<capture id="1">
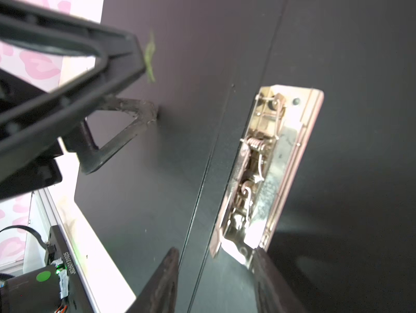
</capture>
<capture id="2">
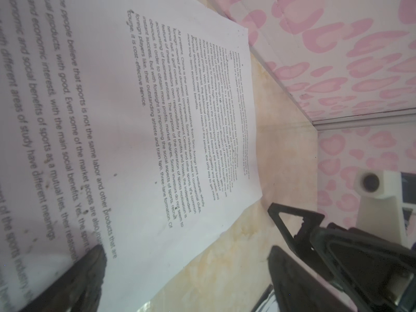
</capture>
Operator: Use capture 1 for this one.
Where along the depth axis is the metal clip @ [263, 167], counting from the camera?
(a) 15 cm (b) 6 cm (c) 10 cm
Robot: c
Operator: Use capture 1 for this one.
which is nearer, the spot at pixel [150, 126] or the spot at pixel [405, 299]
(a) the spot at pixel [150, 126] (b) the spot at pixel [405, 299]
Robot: b
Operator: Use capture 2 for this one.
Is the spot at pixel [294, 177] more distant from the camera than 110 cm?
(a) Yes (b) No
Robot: b
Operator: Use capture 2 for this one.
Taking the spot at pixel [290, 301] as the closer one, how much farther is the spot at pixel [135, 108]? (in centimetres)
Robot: 4 cm.
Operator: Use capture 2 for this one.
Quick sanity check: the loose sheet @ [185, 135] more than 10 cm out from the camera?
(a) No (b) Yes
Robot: b
